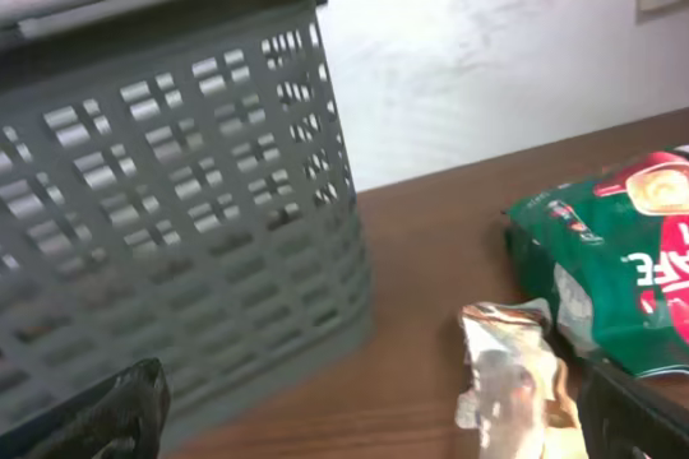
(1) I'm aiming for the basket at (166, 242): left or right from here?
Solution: left
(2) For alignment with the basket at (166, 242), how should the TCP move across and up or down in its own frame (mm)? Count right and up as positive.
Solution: -120, -35
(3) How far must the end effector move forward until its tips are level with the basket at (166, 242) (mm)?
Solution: 139
